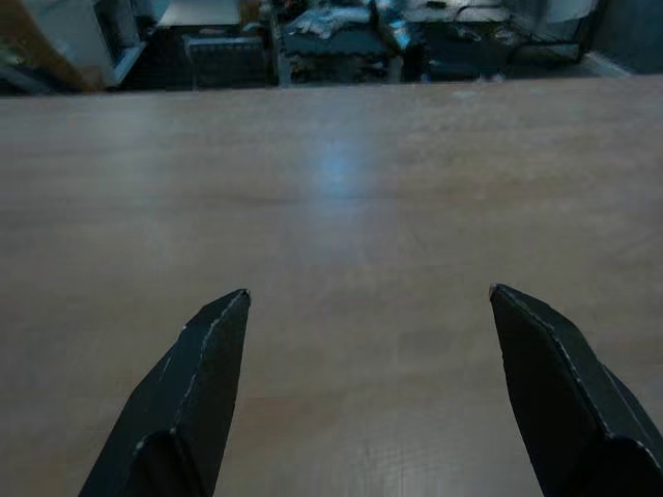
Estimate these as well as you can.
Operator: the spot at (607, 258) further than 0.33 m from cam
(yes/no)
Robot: no
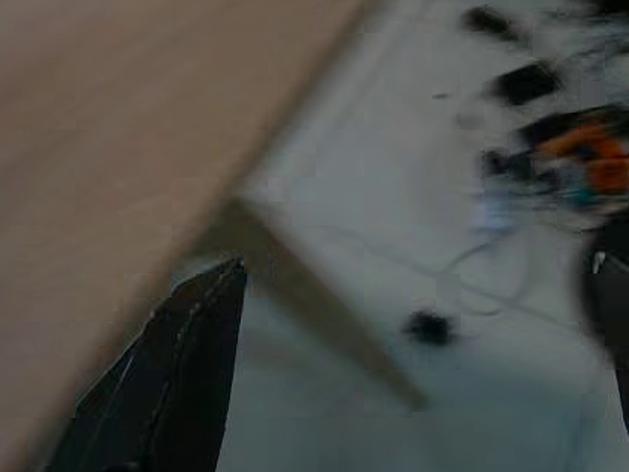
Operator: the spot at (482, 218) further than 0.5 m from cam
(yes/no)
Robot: yes
